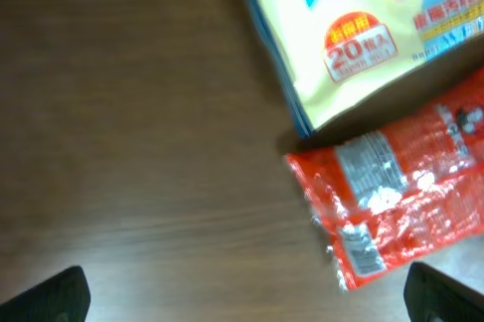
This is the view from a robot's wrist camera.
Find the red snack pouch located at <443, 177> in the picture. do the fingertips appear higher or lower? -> Lower
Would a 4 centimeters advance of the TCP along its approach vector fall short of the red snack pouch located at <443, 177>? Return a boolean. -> True
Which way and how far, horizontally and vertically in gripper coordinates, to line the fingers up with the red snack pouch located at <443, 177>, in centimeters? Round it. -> 12 right, 2 down
